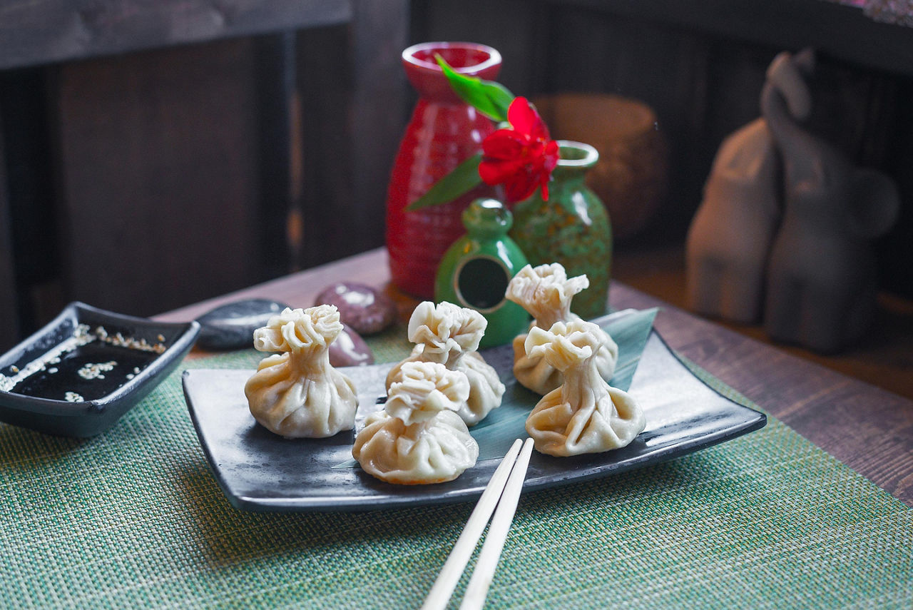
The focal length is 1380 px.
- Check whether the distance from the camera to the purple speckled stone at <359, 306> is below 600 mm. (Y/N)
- N
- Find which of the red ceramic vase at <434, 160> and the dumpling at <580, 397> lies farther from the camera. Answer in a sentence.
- Seen from the camera, of the red ceramic vase at <434, 160> and the dumpling at <580, 397> the further one is the red ceramic vase.
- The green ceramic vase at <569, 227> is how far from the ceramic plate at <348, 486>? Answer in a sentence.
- The Euclidean distance from the ceramic plate at <348, 486> to the green ceramic vase at <569, 227> measures 238 mm.
